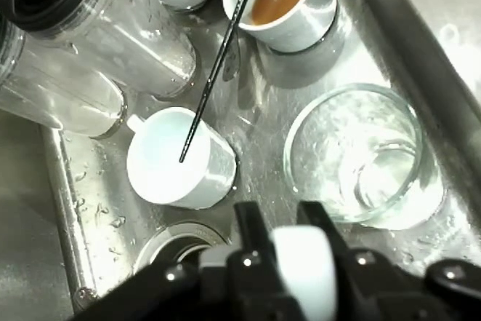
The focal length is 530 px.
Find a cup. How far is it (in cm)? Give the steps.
Pixel: (190, 183)
Edges: (127, 156), (235, 158)
Apparent size = √((235 - 127)² + (158 - 156)²) = 108 px
Physical size ≈ 10.0 cm
Distance = focal length · physical size / apparent size = 530 · 10.0 / 108 = 49.1 cm
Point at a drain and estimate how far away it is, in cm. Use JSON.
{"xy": [177, 244], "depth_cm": 51.9}
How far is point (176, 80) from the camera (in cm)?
53.7
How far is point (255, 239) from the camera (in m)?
0.140
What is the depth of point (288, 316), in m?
0.096
